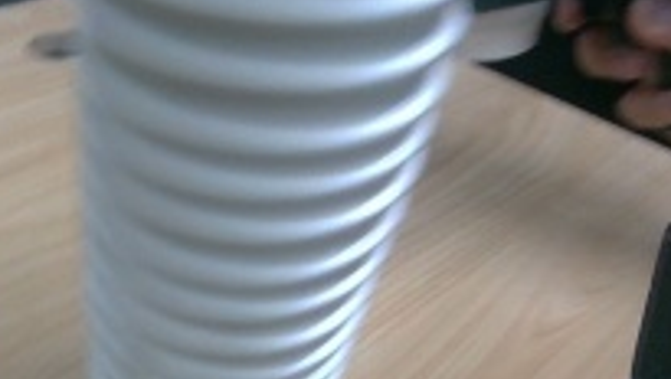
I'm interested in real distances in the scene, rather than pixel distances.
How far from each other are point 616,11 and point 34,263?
11.77 inches

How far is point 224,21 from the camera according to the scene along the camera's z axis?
0.131 metres

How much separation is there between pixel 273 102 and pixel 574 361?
0.856ft

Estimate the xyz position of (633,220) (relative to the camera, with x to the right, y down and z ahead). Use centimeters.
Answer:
(17.6, 2.0, 45.5)

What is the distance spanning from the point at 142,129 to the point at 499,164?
362 mm

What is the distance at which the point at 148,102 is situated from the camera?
147 millimetres

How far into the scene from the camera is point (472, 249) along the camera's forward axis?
405 mm

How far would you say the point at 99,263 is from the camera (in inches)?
7.33

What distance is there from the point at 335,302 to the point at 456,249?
0.224 m

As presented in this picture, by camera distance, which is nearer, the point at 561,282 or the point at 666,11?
the point at 666,11

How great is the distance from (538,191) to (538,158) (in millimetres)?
40

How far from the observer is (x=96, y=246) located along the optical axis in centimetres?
18.4

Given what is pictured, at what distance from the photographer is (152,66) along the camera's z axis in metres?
0.141

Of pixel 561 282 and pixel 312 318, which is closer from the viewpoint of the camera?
pixel 312 318

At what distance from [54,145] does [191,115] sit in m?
0.305

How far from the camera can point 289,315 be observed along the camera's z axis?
0.592ft

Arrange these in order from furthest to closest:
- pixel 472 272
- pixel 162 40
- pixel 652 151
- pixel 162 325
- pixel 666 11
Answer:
pixel 652 151 > pixel 472 272 > pixel 666 11 > pixel 162 325 > pixel 162 40

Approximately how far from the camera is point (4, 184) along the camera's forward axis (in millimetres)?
376

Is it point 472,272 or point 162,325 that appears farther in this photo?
point 472,272

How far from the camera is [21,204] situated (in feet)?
1.199

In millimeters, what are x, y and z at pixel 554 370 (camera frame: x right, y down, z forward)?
(99, 84, 341)

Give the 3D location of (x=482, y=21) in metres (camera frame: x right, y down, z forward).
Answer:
(0.065, -0.076, 0.339)

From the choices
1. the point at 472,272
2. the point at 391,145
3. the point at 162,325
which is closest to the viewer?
the point at 391,145
